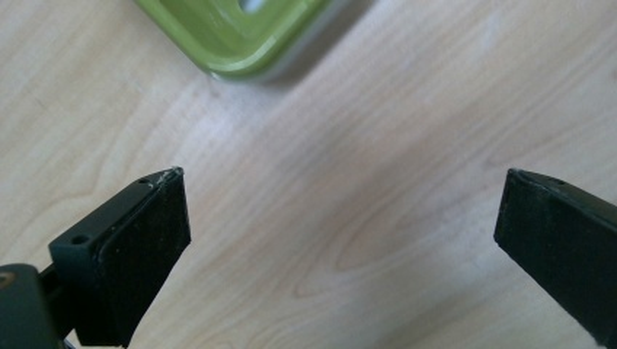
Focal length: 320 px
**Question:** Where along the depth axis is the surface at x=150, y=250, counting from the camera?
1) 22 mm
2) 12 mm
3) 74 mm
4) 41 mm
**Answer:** 3

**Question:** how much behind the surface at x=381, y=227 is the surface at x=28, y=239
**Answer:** 32 mm.

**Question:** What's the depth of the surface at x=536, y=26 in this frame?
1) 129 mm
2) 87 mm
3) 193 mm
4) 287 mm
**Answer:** 1

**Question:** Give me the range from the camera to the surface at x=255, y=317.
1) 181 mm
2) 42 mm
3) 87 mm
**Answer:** 1

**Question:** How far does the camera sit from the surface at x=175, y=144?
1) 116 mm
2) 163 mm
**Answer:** 2

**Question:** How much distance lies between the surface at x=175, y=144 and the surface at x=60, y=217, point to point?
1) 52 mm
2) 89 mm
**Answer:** 2

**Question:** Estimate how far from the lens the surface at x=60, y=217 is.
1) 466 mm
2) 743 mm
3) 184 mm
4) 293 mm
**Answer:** 3

